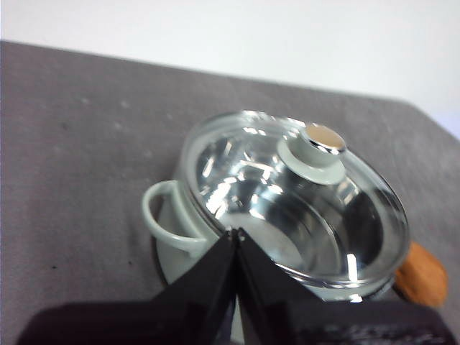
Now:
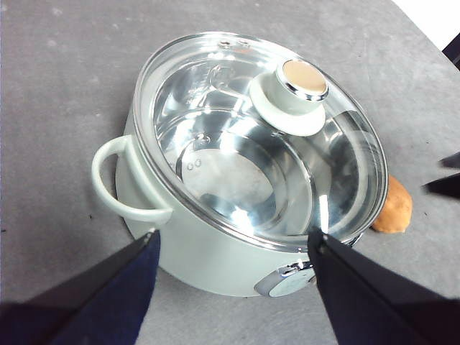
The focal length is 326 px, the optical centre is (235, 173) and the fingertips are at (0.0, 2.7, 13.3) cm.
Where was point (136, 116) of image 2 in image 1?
[183, 165]
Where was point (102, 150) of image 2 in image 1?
[152, 189]
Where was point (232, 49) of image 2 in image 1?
[263, 125]
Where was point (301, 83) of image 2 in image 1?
[321, 141]
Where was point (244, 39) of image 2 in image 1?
[273, 117]
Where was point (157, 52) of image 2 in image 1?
[202, 123]
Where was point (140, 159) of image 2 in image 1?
[183, 199]
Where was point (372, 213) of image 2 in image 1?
[396, 261]
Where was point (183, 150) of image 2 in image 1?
[219, 207]
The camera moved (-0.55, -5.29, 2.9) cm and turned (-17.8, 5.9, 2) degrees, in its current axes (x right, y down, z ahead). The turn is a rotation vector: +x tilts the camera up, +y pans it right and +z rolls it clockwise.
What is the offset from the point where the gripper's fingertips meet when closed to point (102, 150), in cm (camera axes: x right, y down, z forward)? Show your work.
In image 1: (152, 189)
Lens distortion: small
Corrected for the turn = (152, 189) rotated by (17.8, -5.9, -2) degrees = (110, 88)
Shift in y = 88 - 150 = -62 px
Pixels from centre = 88 - 173 = -85 px
Depth = (focal length * move down - pixels from centre * move ahead) / shift = (326 * (-5.29) - (-85) * 2.9) / (-62) = (-1724.54 - (-246.5)) / (-62) = -1478.04 / (-62) = 23.8 cm
Right of the camera = (x - centre x) * depth / focal length = (102 - 235) * 23.8 / 326 = -9.7 cm
Down from the camera = (y - centre y) * depth / focal length = (150 - 173) * 23.8 / 326 = -1.7 cm
Offset = (right, down, depth) - fingertips = (-9.7, -1.7, 23.8) - (0.0, 2.7, 13.3) = (-9.7, -4.4, 10.5) cm
If I closed now, would that point be between the fingertips? no
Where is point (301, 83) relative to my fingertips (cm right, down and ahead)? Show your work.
In image 1: (321, 141)
Lens distortion: small
Corrected for the turn = (321, 141) rotated by (17.8, -5.9, -2) degrees = (288, 31)
Shift in y = 31 - 83 = -52 px
Pixels from centre = 31 - 173 = -142 px
Depth = (focal length * move down - pixels from centre * move ahead) / shift = (326 * (-5.29) - (-142) * 2.9) / (-52) = (-1724.54 - (-411.8)) / (-52) = -1312.74 / (-52) = 25.2 cm
Right of the camera = (x - centre x) * depth / focal length = (301 - 235) * 25.2 / 326 = 5.1 cm
Down from the camera = (y - centre y) * depth / focal length = (83 - 173) * 25.2 / 326 = -7.0 cm
Offset = (right, down, depth) - fingertips = (5.1, -7.0, 25.2) - (0.0, 2.7, 13.3) = (5.1, -9.7, 11.9) cm
If I closed now, would that point be between the fingertips? no
